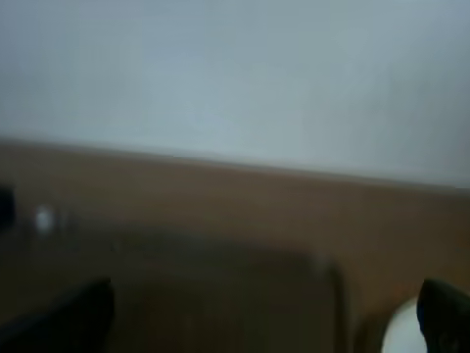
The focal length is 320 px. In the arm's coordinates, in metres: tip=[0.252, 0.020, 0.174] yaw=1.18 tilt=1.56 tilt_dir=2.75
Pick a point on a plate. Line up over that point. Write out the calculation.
Plate: at (409, 328)
Where the gripper would land: below the picture
Gap right in the picture ≈ 0.142 m
Gap up in the picture ≈ 0.129 m
Picture right, in the arm's axes = (cos(yaw), sin(yaw)) = (cos(1.18), sin(1.18)) = (0.381, 0.925)
Picture up, in the arm's axes = (-sin(yaw), cos(yaw)) = (-0.925, 0.381)
Move = gap right × picture right + gap up × picture up = 0.142 × (0.381, 0.925) + 0.129 × (-0.925, 0.381) = (-0.065, 0.180) m
Target = tip + move = (0.252, 0.020) + (-0.065, 0.180) = (0.187, 0.200) m
Distance to move = √((-0.065)² + 0.180²) = 0.191 m
Lined up before the move (within 0.02 m)? 0.191 ≥ 0.02, so no
